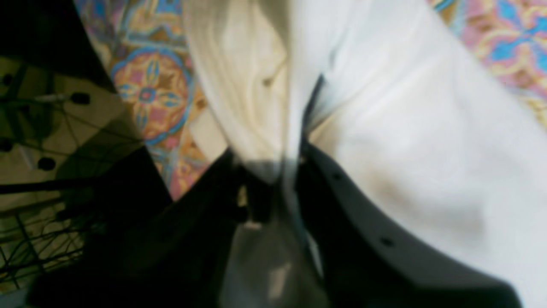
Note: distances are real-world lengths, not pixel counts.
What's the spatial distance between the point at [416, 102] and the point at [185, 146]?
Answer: 16.9 centimeters
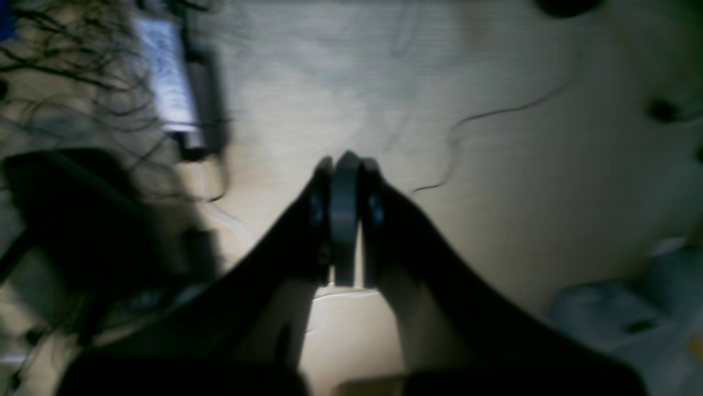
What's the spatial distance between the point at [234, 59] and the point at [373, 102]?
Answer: 12.8 centimeters
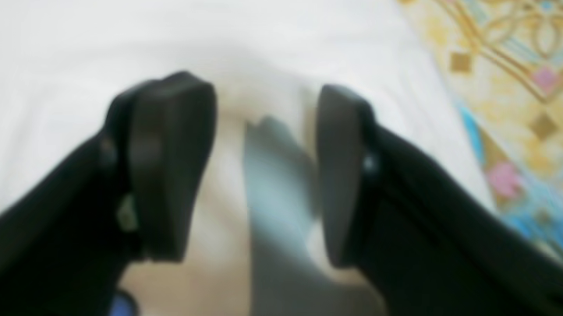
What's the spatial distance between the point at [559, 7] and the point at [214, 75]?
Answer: 13.0 centimeters
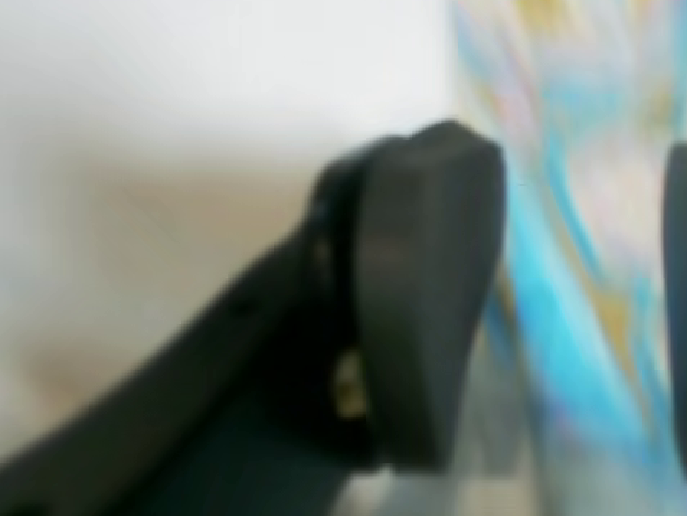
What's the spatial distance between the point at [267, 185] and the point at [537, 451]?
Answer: 9.3 centimeters
